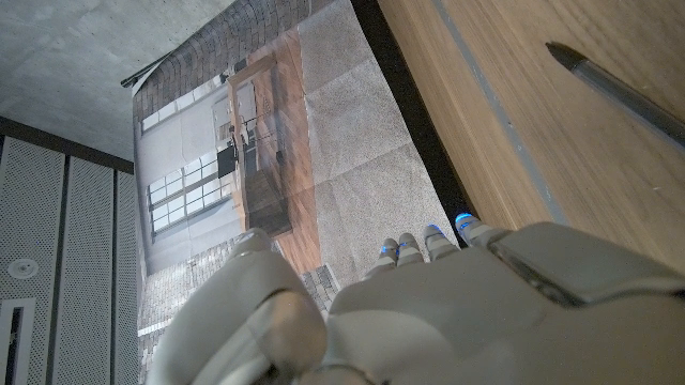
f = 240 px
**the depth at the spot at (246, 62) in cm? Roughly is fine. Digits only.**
71

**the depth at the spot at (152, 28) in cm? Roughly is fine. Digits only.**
87

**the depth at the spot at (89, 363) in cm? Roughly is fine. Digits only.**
100

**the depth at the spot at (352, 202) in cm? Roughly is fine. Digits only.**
51

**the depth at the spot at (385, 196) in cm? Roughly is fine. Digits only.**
49

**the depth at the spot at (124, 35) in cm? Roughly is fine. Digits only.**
87

